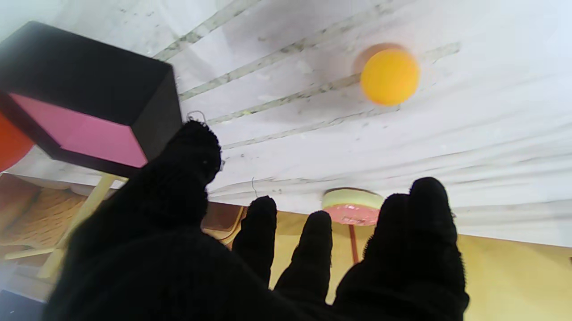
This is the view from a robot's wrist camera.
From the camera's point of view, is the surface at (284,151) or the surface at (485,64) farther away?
the surface at (284,151)
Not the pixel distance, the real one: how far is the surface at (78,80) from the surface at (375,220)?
~39.4 centimeters
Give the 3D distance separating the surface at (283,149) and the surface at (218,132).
~8.5 centimeters
